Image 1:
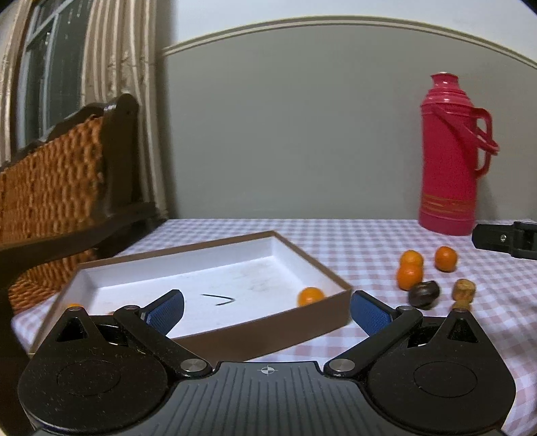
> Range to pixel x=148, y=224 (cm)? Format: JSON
{"estimate_cm": 68.7}
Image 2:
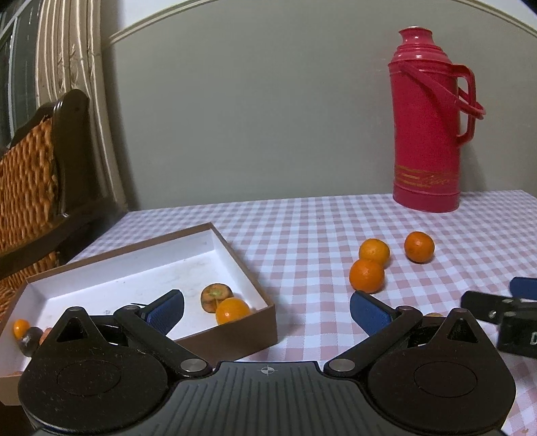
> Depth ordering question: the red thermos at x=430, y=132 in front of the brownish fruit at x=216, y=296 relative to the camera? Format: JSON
{"estimate": false}
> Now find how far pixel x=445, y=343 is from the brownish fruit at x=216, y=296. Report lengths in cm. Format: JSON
{"estimate_cm": 21.7}
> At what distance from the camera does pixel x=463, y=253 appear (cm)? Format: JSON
{"estimate_cm": 27.7}
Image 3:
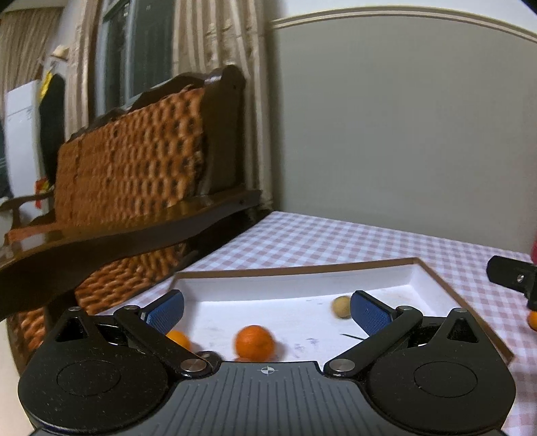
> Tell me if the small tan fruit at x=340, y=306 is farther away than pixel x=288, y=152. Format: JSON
{"estimate": false}
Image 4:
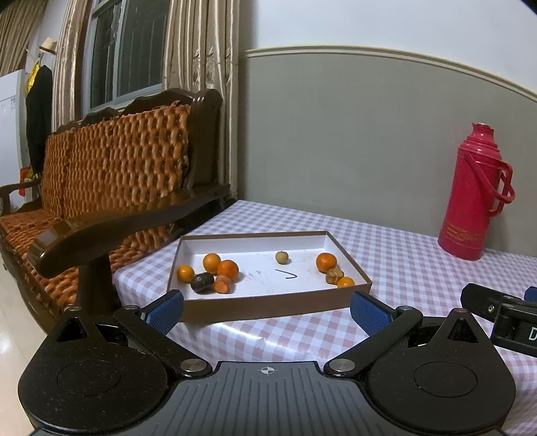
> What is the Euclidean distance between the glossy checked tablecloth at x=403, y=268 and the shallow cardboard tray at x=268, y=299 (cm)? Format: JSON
{"estimate_cm": 34.8}
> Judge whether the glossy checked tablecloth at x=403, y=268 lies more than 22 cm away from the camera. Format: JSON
{"estimate": true}
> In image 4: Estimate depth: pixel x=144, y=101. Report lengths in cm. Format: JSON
{"estimate_cm": 88.3}
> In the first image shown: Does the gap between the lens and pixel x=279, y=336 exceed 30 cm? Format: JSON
{"estimate": false}
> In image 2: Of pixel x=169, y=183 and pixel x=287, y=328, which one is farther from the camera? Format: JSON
{"estimate": "pixel x=169, y=183"}
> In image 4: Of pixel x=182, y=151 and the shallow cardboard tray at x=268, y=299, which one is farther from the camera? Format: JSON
{"estimate": "pixel x=182, y=151"}
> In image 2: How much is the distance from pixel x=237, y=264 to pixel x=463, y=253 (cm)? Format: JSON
{"estimate_cm": 31.0}
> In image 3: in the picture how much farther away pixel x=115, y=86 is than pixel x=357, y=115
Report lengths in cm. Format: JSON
{"estimate_cm": 87.0}
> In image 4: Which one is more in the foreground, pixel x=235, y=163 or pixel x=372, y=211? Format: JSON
{"estimate": "pixel x=372, y=211"}
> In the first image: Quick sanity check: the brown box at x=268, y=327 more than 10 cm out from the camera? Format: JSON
{"estimate": true}
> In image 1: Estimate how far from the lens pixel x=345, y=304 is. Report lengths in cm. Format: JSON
{"estimate_cm": 23.7}
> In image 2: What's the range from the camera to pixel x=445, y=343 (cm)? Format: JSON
{"estimate_cm": 5.9}
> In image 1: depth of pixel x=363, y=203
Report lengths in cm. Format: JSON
{"estimate_cm": 62.9}
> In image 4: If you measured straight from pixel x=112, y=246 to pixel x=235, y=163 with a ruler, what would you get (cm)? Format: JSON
{"estimate_cm": 54.5}
